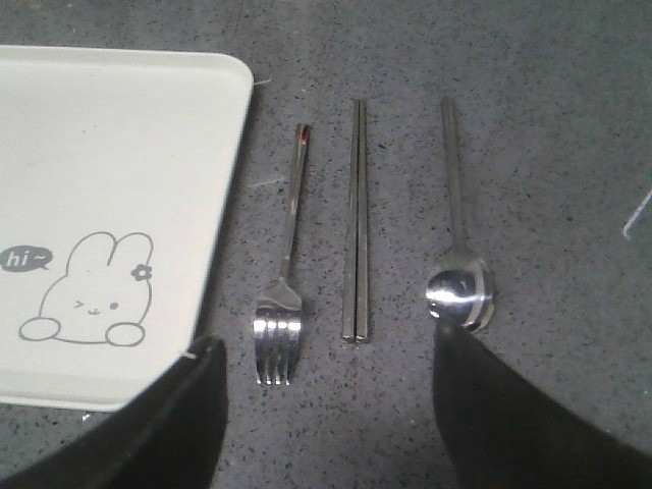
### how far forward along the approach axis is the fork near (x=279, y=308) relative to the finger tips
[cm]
approx. 13.9 centimetres

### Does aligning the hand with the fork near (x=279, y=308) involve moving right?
no

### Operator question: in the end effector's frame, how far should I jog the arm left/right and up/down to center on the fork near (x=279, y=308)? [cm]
left: 2.7 centimetres, then down: 6.1 centimetres

